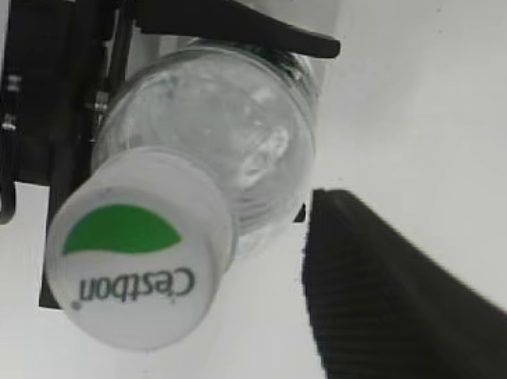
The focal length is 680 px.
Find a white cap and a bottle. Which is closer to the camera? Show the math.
White cap: at (142, 242), depth ≈ 10.8 cm
Bottle: at (206, 146), depth ≈ 16.0 cm
Depths: 10.8 < 16.0
Closer: white cap
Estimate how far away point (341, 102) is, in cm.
27.5
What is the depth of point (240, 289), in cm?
30.1
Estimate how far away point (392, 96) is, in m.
0.270
